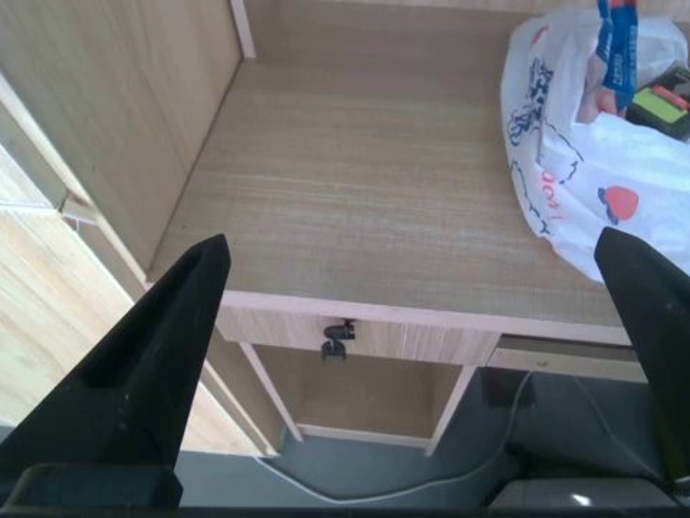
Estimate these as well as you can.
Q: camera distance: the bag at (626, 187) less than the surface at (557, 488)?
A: yep
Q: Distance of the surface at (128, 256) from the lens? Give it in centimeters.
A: roughly 38.4 cm
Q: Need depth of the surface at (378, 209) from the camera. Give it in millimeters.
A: roughly 441 mm
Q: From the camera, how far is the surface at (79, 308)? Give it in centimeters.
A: roughly 43.1 cm
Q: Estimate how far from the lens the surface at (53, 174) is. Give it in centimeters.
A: roughly 30.6 cm
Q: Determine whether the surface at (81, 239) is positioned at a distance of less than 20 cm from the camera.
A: nope
